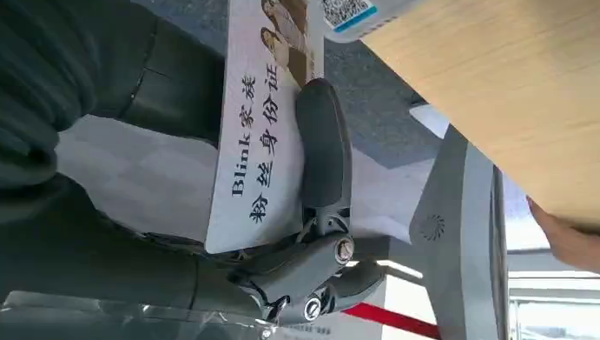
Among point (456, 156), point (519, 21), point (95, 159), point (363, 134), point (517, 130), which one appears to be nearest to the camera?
point (519, 21)

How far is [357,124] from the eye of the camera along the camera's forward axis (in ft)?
5.71

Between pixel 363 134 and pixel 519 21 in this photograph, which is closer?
pixel 519 21

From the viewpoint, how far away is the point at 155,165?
2706mm

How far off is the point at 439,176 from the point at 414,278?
93.43 inches

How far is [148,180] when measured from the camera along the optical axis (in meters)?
3.04

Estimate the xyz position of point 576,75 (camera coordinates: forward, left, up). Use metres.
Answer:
(0.200, -0.154, 0.053)

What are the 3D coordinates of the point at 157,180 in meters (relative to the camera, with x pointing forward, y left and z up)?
(3.002, 1.115, -0.083)

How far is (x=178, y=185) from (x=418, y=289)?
2.31 m

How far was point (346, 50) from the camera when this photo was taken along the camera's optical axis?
4.333 feet

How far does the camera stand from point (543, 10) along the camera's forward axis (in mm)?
169

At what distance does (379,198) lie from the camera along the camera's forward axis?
2.54 metres

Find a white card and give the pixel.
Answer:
(258, 135)

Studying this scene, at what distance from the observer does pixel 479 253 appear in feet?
3.99

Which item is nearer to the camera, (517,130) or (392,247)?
(517,130)

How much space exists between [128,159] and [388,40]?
9.174ft

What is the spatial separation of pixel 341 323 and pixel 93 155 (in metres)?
2.44

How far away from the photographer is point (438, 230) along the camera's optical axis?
1.23m
